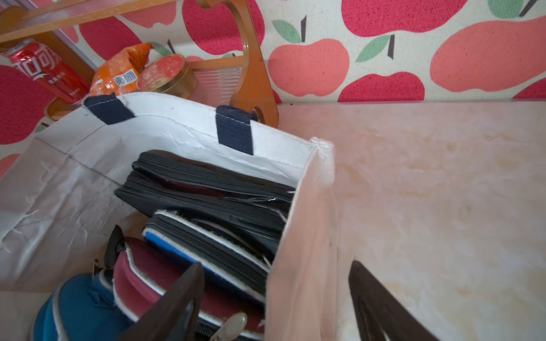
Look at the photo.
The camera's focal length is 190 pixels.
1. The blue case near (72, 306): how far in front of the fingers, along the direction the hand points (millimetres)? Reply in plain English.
Along where the gripper points, the separation between its tips and the blue case near (72, 306) is 40 mm.
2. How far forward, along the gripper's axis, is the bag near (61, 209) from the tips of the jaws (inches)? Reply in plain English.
Measured along the approach axis, the fingertips are short of the bag near (61, 209) by 4.2 in.
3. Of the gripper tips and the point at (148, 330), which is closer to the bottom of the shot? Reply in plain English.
The point at (148, 330) is nearer the bottom of the shot than the gripper tips.
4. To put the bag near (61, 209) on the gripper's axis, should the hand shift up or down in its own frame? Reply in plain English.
In the end effector's frame, the vertical direction toward the bag near (61, 209) is down.
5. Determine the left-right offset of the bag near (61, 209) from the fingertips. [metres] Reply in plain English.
The left-right offset of the bag near (61, 209) with respect to the end effector is 0.240 m left.
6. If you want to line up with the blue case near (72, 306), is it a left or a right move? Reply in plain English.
In this image, the blue case near (72, 306) sits on the gripper's left.
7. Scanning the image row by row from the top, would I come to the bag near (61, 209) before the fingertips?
Yes.
